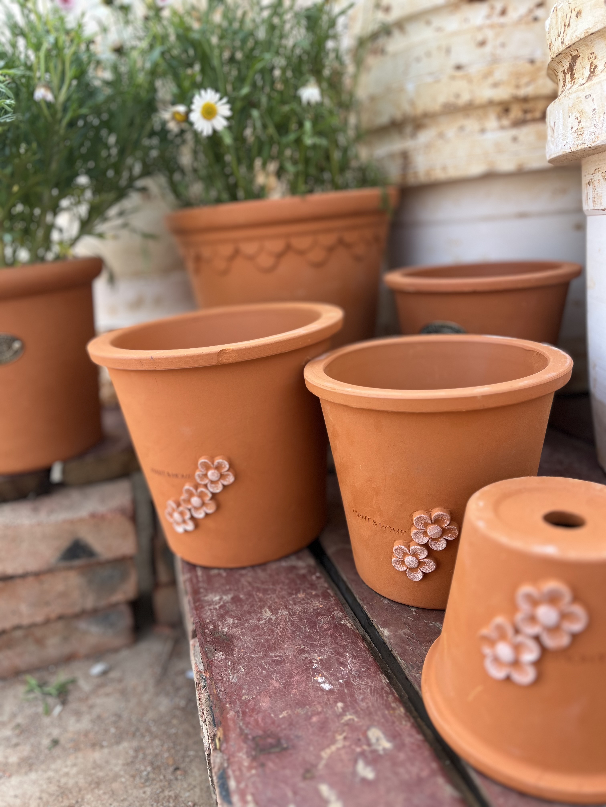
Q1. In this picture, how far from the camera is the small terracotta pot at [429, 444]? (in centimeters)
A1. 47.6

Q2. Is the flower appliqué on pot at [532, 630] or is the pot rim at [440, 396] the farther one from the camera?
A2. pot rim

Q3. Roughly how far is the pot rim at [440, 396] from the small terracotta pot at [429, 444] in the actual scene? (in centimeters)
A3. 3.0

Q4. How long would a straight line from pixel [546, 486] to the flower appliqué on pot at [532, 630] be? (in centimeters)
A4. 8.1

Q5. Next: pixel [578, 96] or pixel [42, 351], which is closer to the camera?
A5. pixel [578, 96]

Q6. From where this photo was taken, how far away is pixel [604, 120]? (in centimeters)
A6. 48.6

